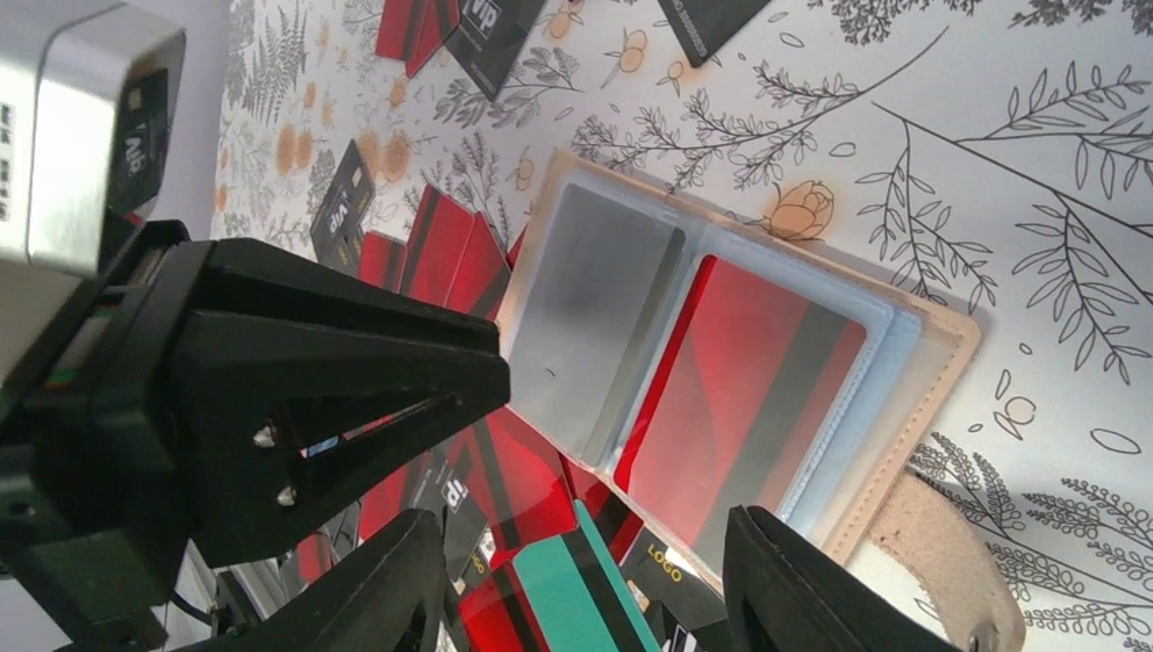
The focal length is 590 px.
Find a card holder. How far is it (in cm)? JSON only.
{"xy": [607, 349], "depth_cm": 20.1}
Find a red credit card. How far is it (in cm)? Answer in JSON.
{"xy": [762, 349], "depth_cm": 16.6}
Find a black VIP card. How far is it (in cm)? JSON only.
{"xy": [486, 41], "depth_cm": 27.7}
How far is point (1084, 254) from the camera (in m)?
0.124
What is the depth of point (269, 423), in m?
0.139
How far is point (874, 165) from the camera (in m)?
0.154
